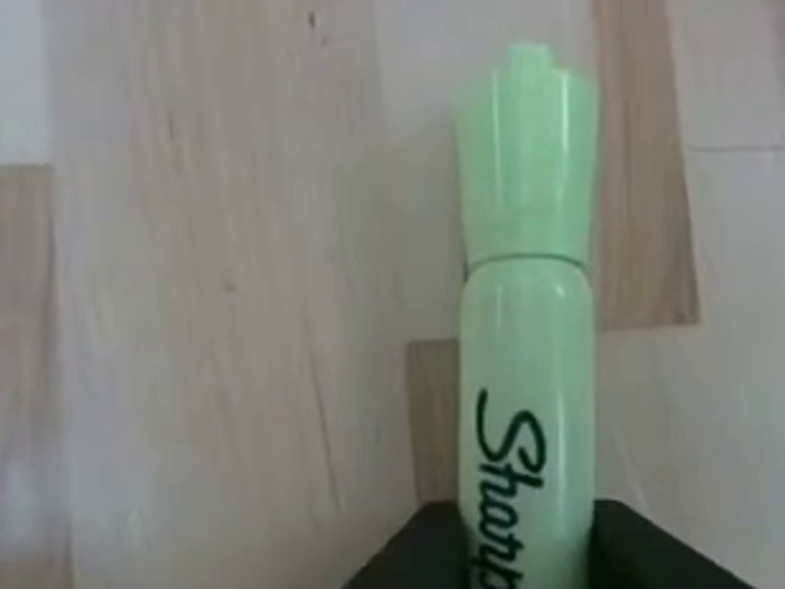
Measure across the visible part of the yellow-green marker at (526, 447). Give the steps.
Real size ≈ 1.4 cm
Endpoints: (458, 446), (593, 448)
Apparent size = √((593 − 458)² + (448 − 446)²) = 135 px
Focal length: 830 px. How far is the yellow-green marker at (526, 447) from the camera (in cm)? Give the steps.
Distance from the camera = focal length × real size ÷ apparent size = 830 × 1.4 ÷ 135 = 8.6 cm
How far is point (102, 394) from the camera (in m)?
0.08
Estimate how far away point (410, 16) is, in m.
0.09
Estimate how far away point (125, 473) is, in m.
0.08
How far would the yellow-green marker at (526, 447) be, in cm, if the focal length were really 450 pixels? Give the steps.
Distance from the camera = focal length × real size ÷ apparent size = 450 × 1.4 ÷ 135 = 4.7 cm
